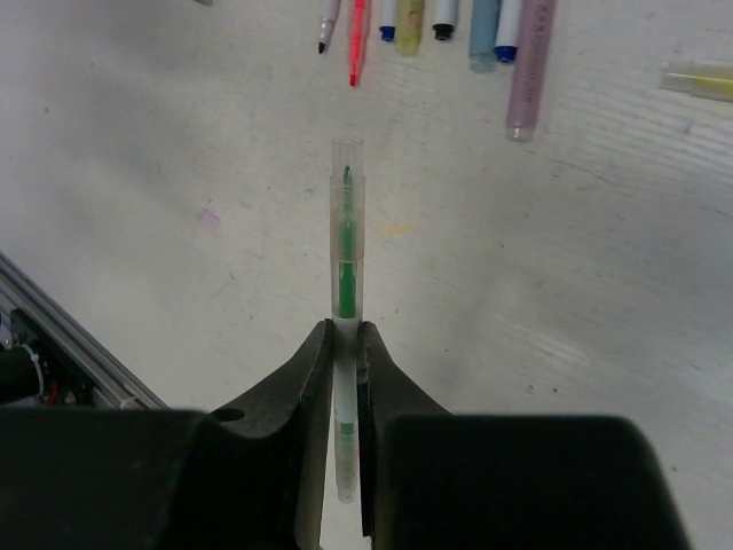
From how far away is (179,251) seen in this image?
1.173 ft

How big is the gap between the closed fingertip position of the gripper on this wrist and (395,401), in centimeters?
6.7

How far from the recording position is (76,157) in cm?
42.9

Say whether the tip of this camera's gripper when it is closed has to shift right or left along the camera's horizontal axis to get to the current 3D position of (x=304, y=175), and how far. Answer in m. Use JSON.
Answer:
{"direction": "left", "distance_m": 0.032}

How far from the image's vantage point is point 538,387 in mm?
210

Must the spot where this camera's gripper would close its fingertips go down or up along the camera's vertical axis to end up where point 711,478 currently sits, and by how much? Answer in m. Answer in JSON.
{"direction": "down", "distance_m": 0.062}

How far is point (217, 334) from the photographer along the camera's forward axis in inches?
13.64

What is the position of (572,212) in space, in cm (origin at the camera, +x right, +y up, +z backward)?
(8.7, 3.0, -19.0)

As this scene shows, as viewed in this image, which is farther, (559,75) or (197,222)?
(197,222)

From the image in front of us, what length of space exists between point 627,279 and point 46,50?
0.531 m

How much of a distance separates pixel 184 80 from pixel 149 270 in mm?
162

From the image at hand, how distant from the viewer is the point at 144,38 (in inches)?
13.33

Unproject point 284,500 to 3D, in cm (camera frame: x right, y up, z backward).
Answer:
(-1.2, -3.2, -6.4)

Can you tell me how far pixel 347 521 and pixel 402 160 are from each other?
0.235 metres

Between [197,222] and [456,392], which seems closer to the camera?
[456,392]

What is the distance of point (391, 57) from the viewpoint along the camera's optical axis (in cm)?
22.6

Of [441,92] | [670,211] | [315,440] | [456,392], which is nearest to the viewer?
[315,440]

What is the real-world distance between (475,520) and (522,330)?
0.192 m

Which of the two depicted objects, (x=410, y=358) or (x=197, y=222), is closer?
(x=410, y=358)

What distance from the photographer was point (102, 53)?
37.5cm

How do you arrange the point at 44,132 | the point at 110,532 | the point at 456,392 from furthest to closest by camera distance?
the point at 44,132 > the point at 456,392 > the point at 110,532

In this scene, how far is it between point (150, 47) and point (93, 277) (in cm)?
23.5

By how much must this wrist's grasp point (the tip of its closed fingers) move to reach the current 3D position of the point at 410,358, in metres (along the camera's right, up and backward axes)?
(0.031, -0.026, -0.100)

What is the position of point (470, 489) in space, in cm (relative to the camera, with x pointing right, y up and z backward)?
(0.7, -1.5, -3.2)

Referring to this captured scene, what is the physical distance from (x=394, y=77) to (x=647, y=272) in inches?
5.84

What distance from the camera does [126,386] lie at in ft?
1.484

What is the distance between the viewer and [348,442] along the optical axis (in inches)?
6.71
